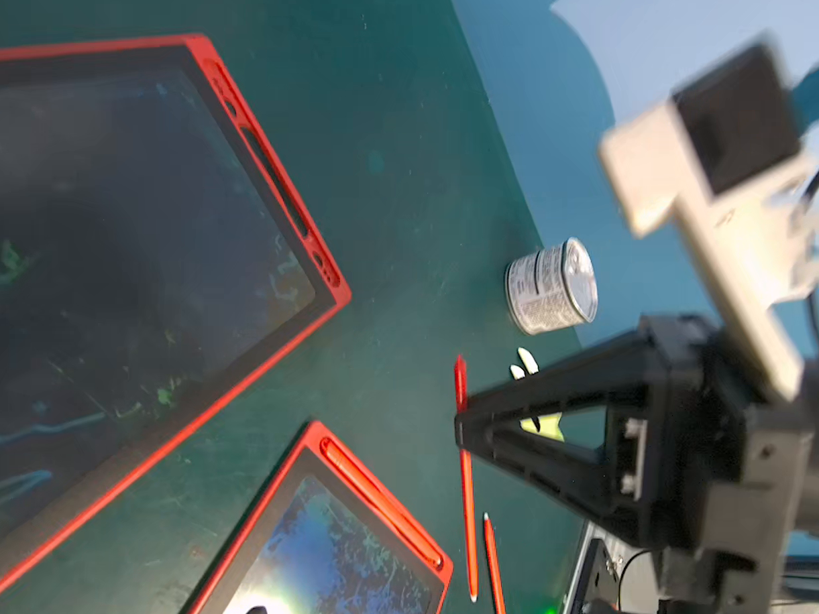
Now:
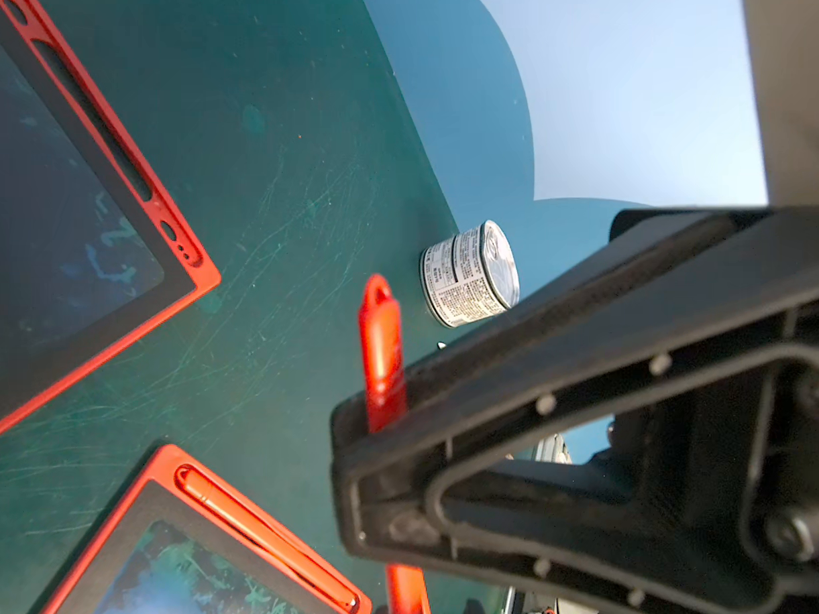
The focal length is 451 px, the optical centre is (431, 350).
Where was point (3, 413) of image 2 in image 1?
[224, 391]
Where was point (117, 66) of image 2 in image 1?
[288, 136]
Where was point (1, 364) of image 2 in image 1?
[223, 358]
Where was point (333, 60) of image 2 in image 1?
[437, 99]
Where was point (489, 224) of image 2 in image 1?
[572, 242]
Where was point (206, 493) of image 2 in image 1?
[339, 460]
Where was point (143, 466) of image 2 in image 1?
[300, 435]
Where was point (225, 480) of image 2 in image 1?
[351, 451]
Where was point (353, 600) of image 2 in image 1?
[439, 560]
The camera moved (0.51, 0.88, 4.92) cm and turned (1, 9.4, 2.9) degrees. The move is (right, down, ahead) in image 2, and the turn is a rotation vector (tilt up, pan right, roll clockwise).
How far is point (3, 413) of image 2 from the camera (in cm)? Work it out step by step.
Same point in image 1: (224, 391)
Lens distortion: small
Without the rotation = (224, 391) rotated by (-1, -9.4, -2.9) degrees = (129, 417)
Disparity in x = 129 − 3 = 126 px
Pixels from centre = 129 − 431 = -302 px
Depth = (focal length × move right − pixels from centre × move ahead) ÷ disparity = (451 × 0.51 − (-302) × 4.92) ÷ 126 = (230.01 − (-1485.84)) ÷ 126 = 1715.85 ÷ 126 = 13.6 cm
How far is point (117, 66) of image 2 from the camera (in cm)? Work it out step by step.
Same point in image 1: (288, 136)
Lens distortion: small, but non-square pixels can throw off triangulation
Estimated depth ≈ 19.0 cm
